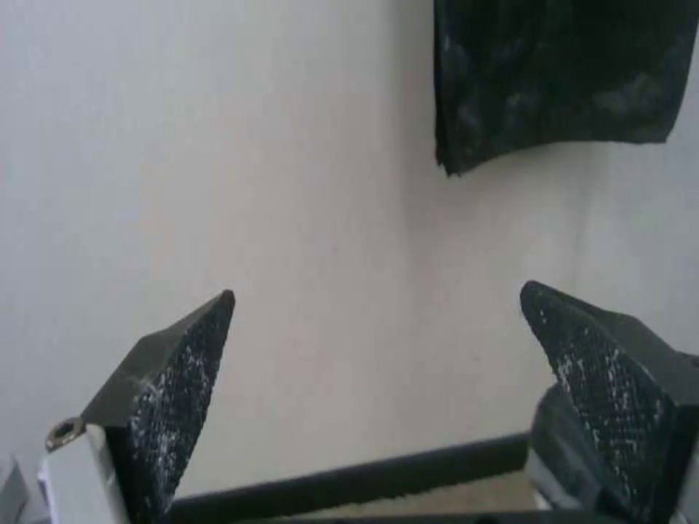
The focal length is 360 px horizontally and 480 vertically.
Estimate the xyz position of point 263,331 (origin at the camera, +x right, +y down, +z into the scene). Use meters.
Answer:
(-0.122, 0.071, 0.506)

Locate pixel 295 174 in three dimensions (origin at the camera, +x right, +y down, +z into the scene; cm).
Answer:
(-6.4, -8.3, 43.0)

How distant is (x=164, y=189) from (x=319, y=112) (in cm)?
19.3

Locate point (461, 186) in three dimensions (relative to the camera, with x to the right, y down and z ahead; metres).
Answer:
(0.151, -0.079, 0.475)

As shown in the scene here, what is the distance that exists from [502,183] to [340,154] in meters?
0.227

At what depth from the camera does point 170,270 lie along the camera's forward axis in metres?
0.444

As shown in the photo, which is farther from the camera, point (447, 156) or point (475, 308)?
point (475, 308)

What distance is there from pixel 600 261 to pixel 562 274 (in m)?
0.057

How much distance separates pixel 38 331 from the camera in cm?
44.5

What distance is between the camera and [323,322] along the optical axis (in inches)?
20.33

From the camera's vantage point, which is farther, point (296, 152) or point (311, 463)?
point (311, 463)

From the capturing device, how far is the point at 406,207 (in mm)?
472

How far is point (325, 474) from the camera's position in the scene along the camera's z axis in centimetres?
57.8

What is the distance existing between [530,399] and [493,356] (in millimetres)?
92

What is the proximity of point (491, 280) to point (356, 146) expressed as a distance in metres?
0.253

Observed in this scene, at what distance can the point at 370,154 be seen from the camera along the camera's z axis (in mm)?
437

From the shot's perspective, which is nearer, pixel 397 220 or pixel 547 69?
pixel 547 69

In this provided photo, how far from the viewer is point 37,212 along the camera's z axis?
0.399 meters

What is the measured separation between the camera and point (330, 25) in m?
0.388

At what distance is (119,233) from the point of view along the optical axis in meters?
0.422

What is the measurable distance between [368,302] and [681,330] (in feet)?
1.621
